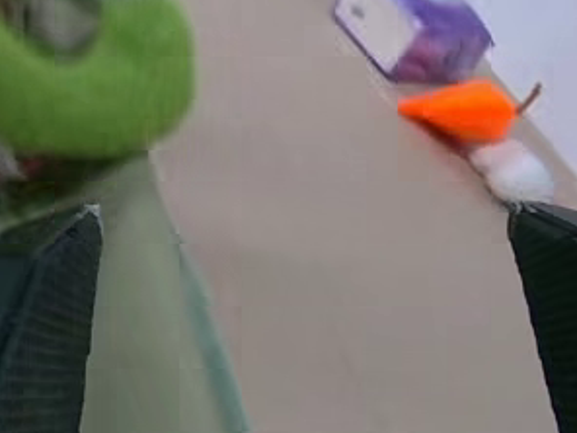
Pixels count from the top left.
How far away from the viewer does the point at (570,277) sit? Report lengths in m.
Depth: 0.089 meters.
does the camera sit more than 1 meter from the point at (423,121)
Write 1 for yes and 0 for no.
0
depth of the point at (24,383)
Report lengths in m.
The depth is 0.070 meters.
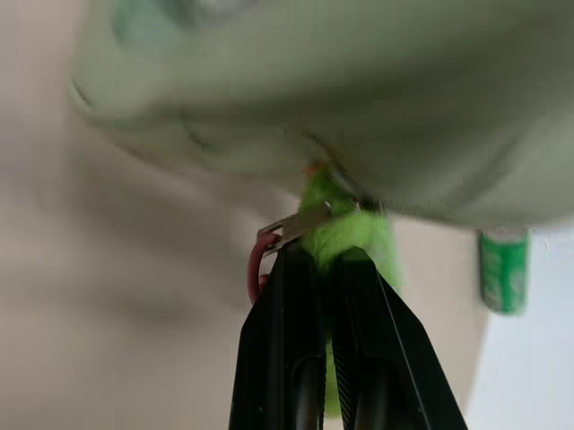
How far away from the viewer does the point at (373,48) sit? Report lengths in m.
Depth: 0.073 meters.
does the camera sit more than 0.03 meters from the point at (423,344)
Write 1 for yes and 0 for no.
1
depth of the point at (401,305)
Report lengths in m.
The depth is 0.070 meters.
